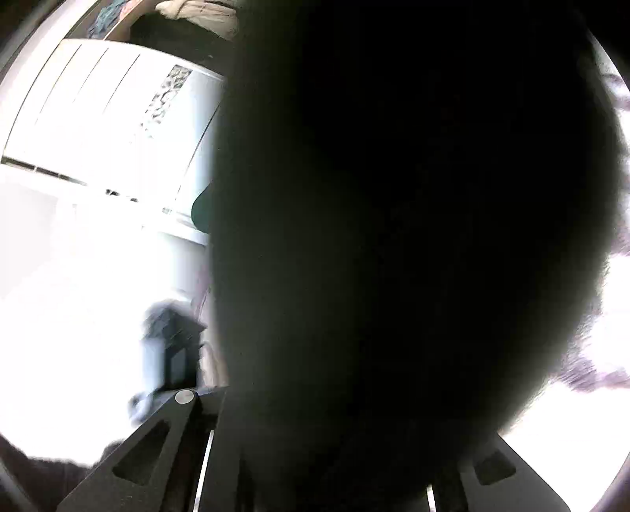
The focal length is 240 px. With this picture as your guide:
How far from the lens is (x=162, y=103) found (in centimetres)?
83.6

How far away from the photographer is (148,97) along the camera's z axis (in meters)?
0.78

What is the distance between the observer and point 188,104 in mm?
914

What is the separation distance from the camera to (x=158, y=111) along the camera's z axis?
0.85 meters

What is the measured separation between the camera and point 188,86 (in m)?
0.85

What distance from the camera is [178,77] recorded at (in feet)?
2.65

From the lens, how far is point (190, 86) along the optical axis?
2.828 feet
